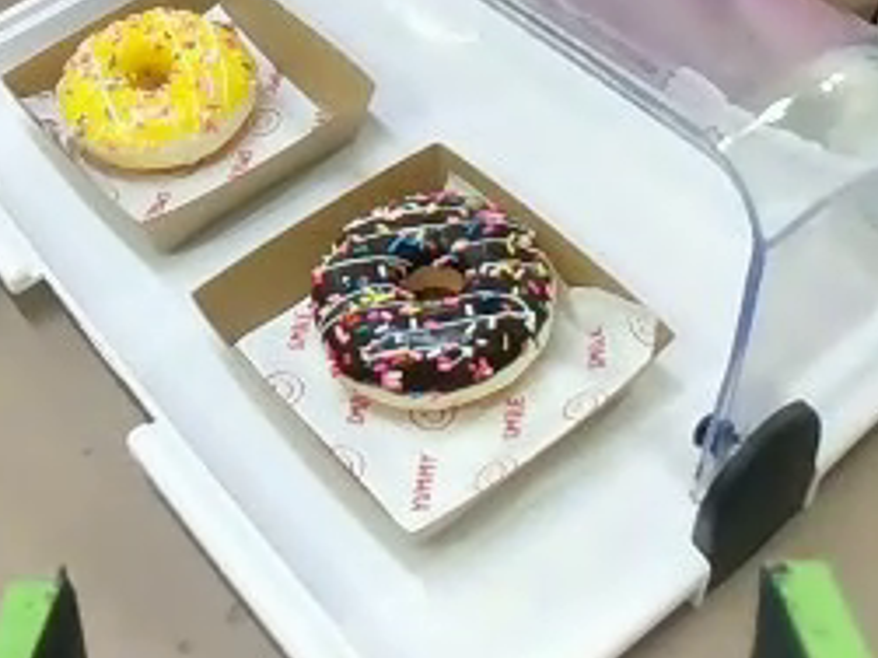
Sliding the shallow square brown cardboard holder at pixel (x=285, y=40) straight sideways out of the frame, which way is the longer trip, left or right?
right
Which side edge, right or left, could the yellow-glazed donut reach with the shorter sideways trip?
left
